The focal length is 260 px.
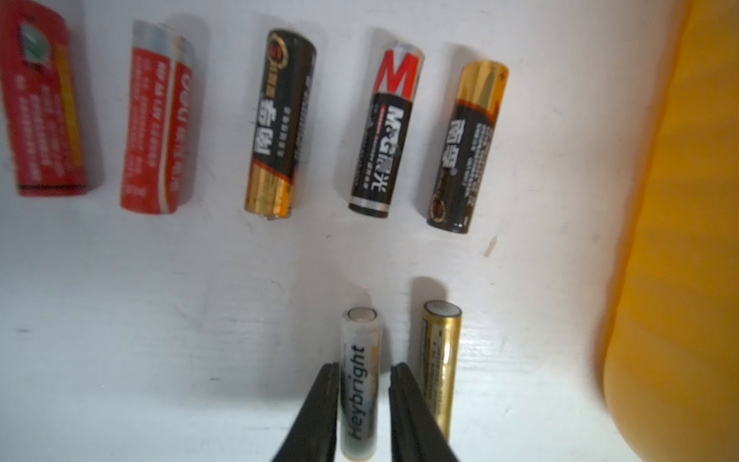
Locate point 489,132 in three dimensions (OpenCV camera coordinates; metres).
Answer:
(0.036, -0.028, 0.078)

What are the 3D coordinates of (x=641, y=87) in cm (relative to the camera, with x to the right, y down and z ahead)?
(9.6, -4.7, 9.2)

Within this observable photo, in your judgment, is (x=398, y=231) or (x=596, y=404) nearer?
(x=398, y=231)

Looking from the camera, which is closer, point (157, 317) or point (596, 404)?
point (157, 317)

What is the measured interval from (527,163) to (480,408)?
93 mm

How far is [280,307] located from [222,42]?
3.24 inches

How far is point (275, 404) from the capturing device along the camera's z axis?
0.328 ft

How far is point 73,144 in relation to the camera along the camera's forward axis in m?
0.07

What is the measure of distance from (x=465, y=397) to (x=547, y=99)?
109 millimetres

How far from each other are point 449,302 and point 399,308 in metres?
0.02

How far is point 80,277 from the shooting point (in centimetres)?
8.6

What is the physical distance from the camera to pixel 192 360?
9.4 cm

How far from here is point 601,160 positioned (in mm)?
95

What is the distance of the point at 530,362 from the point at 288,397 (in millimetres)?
97

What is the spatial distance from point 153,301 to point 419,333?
9.5cm

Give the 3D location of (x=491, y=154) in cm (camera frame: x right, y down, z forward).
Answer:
(4.3, -2.5, 9.2)

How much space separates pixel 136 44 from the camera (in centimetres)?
6.7

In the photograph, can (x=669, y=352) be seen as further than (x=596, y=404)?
No

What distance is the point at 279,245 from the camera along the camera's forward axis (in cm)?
9.0

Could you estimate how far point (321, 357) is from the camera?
9.9cm

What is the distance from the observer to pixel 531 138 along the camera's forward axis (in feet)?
0.30
